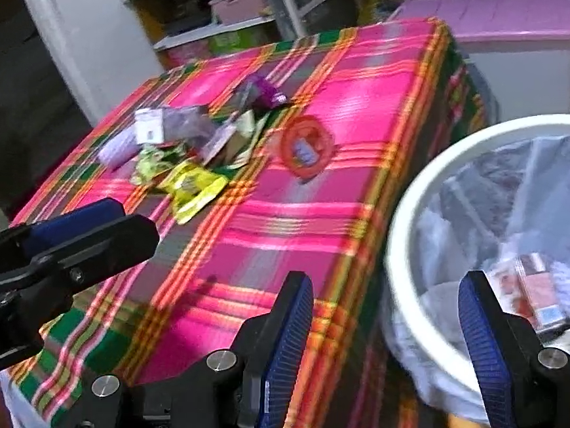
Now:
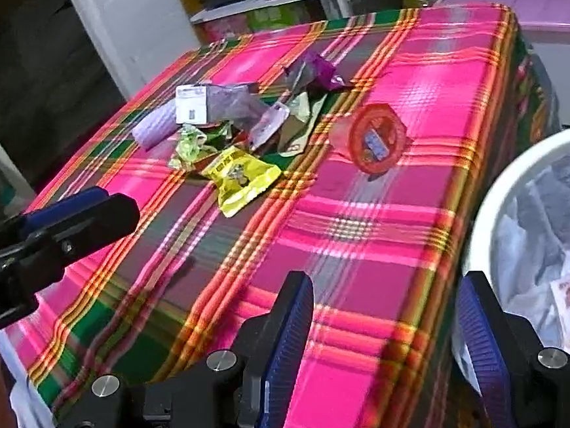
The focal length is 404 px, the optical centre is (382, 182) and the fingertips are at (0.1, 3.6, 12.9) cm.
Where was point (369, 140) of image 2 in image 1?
[298, 148]
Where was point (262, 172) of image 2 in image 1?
[210, 183]
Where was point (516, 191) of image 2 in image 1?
[436, 186]
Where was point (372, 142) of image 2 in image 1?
[301, 150]
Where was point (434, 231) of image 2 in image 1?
[354, 223]
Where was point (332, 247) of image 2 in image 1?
[267, 242]
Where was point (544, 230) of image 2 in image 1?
[474, 224]
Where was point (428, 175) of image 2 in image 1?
[351, 176]
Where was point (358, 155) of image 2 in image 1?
[289, 162]
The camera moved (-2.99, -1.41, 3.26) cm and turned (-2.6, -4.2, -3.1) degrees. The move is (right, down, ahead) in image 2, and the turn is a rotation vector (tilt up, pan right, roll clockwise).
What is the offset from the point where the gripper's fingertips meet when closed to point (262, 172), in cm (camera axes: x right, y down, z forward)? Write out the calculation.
Same point in image 1: (210, 183)
Lens distortion: too large to triangulate
Estimated depth ≈ 29.4 cm
Right of the camera ≈ -9.0 cm
Down from the camera ≈ -0.7 cm
Offset = (right, down, depth) - fingertips = (-9.0, -0.7, 29.4) - (0.1, 3.6, 12.9) = (-9.1, -4.3, 16.5) cm
If I closed now, would that point be between the fingertips? no
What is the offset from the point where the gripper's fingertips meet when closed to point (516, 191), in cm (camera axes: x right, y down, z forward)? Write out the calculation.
Same point in image 1: (436, 186)
Lens distortion: too large to triangulate
Estimated depth ≈ 27.1 cm
Right of the camera ≈ 9.3 cm
Down from the camera ≈ 0.6 cm
Offset = (right, down, depth) - fingertips = (9.3, 0.6, 27.1) - (0.1, 3.6, 12.9) = (9.2, -3.0, 14.2) cm
If I closed now, would that point be between the fingertips? no
